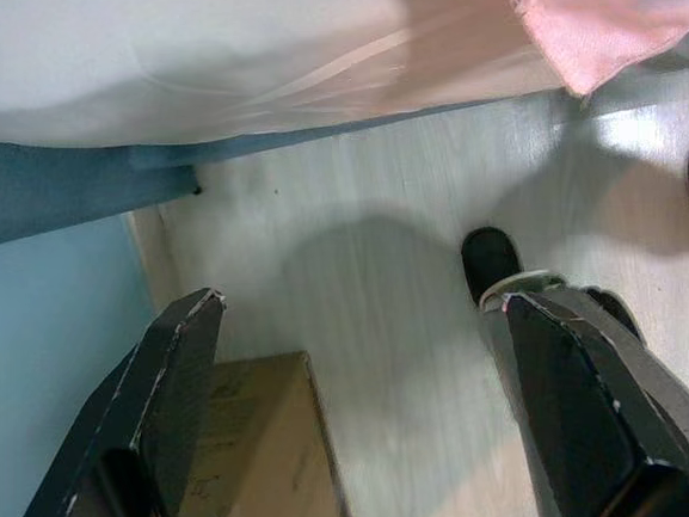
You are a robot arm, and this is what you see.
[INFO] distance from camera to the cardboard box located at <268, 457> (cm): 55
[INFO] estimated depth of the spot at pixel <405, 420> (cm): 75
[INFO] depth order the spot at pixel <371, 486> vs the spot at pixel <131, 365> - farther: spot at pixel <371, 486>
[INFO] the spot at pixel <228, 469> depth value (cm): 50
[INFO] the spot at pixel <325, 413> camera depth (cm): 77
[INFO] the spot at pixel <305, 423> z distance from camera (cm): 69
[INFO] depth of the spot at pixel <443, 326> (cm): 71
